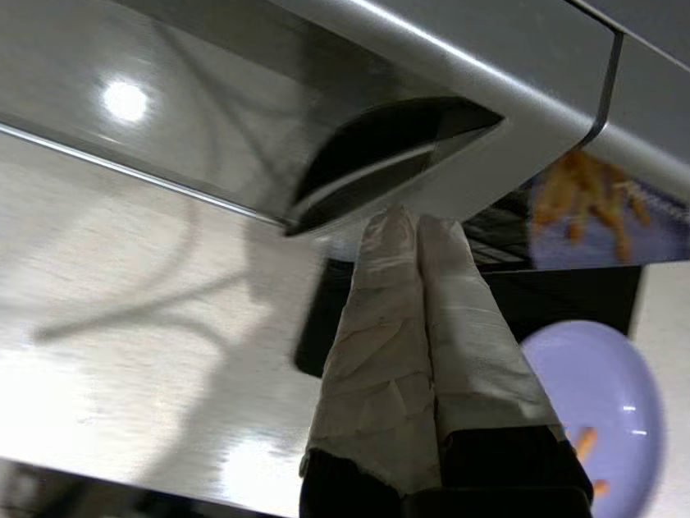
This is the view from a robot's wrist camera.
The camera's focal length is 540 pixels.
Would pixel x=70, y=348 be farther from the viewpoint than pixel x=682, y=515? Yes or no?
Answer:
no
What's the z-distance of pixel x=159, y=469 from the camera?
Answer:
0.353 m
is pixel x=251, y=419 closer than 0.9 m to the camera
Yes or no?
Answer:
yes
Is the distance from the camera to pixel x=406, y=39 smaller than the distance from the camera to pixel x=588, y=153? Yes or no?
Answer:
yes
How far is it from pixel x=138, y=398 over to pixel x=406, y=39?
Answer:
0.309 m
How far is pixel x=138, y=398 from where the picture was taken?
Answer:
0.351 m
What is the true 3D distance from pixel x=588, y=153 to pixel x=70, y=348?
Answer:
0.318 m
